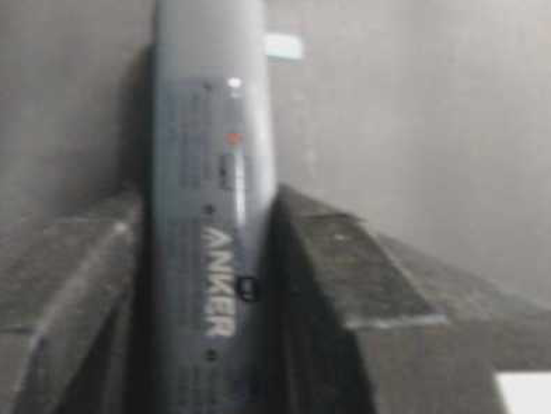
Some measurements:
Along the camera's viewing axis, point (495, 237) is 15.9 centimetres out.
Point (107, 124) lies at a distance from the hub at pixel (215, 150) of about 1.8 centimetres.
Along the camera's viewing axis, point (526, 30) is 17.1 centimetres out.
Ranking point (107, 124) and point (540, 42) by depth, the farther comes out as point (540, 42).
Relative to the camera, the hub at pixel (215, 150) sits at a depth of 14.8 centimetres.
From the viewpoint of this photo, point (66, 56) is 14.5 centimetres away.
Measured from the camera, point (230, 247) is 14.3 centimetres away.
